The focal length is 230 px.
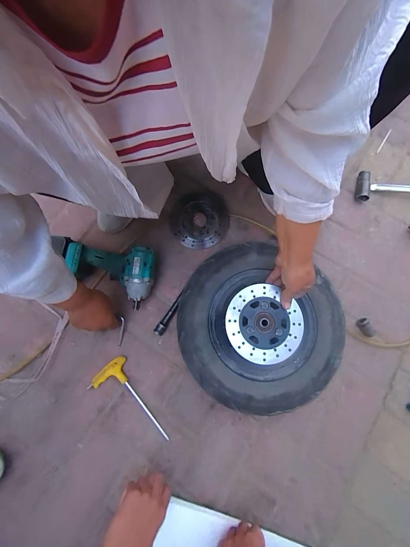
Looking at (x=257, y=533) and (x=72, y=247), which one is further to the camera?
(x=72, y=247)

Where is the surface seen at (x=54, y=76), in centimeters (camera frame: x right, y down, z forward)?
(-10.7, -14.2, 16.2)

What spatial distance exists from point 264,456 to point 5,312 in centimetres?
68.4

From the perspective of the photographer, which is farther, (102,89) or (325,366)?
(325,366)

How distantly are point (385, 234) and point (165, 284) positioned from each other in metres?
0.585

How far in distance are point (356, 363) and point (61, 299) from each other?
2.060 feet

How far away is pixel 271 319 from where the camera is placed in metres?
0.464

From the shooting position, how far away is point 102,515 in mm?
514

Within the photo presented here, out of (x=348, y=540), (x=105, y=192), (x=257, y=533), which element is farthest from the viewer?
(x=348, y=540)

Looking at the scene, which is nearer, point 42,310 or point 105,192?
point 105,192

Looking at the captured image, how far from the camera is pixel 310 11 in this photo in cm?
12.3

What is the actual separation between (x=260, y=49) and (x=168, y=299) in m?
0.507

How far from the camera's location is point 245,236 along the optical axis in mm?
602

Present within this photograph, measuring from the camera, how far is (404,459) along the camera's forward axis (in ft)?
1.642

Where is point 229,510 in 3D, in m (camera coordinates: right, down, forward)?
(0.052, 0.478, 0.503)

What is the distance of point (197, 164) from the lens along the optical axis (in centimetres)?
63.4

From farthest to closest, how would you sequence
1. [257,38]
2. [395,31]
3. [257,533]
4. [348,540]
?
1. [348,540]
2. [257,533]
3. [395,31]
4. [257,38]

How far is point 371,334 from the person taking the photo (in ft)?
1.766

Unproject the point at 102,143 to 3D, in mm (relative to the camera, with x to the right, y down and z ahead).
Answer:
(-99, -126, 221)

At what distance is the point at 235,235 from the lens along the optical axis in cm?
60.0

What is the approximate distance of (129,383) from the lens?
549mm

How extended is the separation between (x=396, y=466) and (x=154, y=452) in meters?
0.512

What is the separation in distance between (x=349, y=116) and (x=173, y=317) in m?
0.484
